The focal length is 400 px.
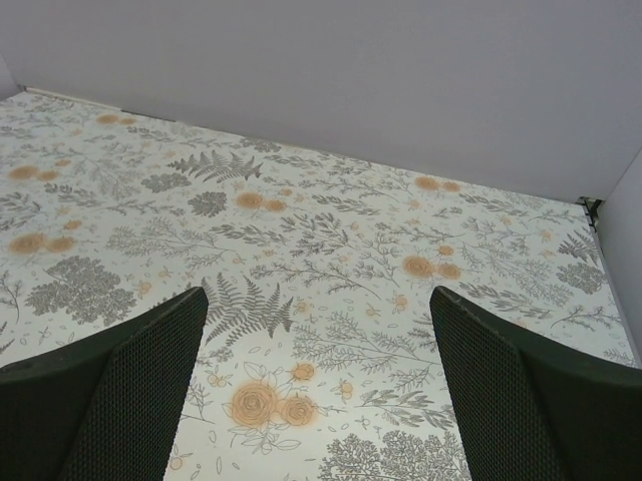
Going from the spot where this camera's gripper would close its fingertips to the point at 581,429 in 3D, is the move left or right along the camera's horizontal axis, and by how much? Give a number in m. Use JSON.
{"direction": "right", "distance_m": 0.044}

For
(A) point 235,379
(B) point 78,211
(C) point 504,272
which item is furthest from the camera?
(B) point 78,211

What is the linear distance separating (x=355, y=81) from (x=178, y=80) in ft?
1.12

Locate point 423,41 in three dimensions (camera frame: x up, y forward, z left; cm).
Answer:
(30.3, 58.1, -15.2)

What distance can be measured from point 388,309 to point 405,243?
12.2 centimetres

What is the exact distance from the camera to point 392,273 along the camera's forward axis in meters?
0.49

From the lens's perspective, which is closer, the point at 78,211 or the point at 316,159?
the point at 78,211

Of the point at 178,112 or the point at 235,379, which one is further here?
the point at 178,112

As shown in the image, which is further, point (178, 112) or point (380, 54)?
point (178, 112)

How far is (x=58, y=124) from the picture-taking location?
725 millimetres

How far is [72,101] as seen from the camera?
0.81 metres

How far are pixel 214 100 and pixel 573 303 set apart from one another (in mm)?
671

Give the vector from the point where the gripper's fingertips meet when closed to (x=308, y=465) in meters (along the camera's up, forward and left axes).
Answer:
(-0.164, 0.176, 0.009)

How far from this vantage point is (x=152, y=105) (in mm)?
790

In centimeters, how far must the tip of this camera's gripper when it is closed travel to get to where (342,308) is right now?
30.6

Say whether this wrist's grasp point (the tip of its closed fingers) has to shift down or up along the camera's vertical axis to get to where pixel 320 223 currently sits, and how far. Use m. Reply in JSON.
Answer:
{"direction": "up", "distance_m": 0.049}

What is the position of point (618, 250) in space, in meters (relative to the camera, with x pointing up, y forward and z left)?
(-0.007, 0.570, -0.435)

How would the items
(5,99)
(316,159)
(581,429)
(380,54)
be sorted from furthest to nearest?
(5,99) → (316,159) → (380,54) → (581,429)

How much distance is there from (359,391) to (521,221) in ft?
1.26

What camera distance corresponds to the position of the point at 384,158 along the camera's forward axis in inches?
28.26

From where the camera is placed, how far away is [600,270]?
1.721ft

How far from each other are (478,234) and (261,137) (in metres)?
0.44

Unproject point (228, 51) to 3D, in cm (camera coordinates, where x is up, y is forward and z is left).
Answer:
(33.4, 67.6, 16.1)

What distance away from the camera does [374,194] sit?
620 mm

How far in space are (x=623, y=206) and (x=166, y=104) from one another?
0.82 m

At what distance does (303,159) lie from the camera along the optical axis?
68.5cm

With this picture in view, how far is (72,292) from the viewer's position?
44.1 centimetres
